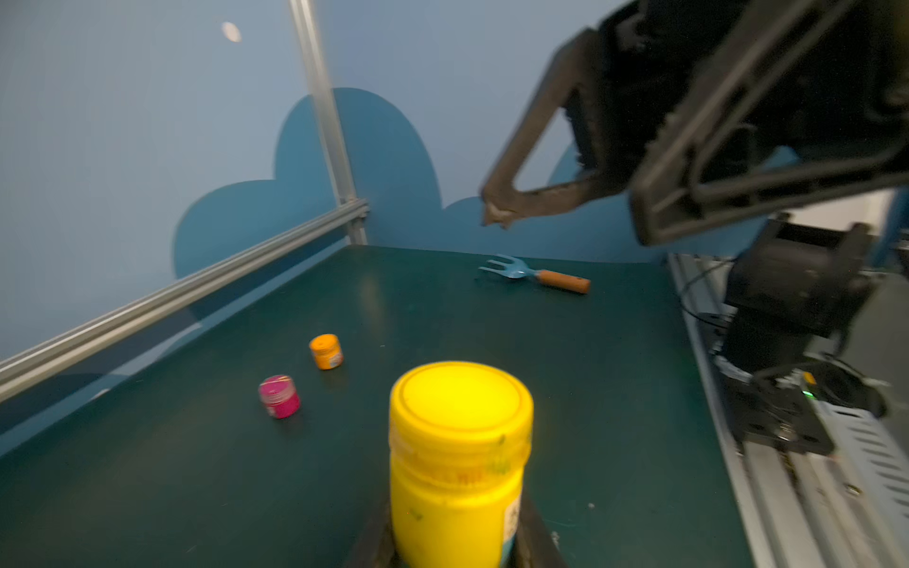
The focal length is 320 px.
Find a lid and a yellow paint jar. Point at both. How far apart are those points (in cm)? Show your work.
Lid: at (460, 403), depth ≈ 6.7 cm
Yellow paint jar: at (460, 462), depth ≈ 6.0 cm
Gap across the image ≈ 0.8 cm
Depth gap = 6.7 - 6.0 = 0.7 cm
Straight-line distance = sqrt(gap across the image^2 + depth gap^2) = sqrt(0.8^2 + 0.7^2) = 1.1 cm
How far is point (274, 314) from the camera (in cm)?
52.9
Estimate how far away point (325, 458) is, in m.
0.31
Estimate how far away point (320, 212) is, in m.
0.72
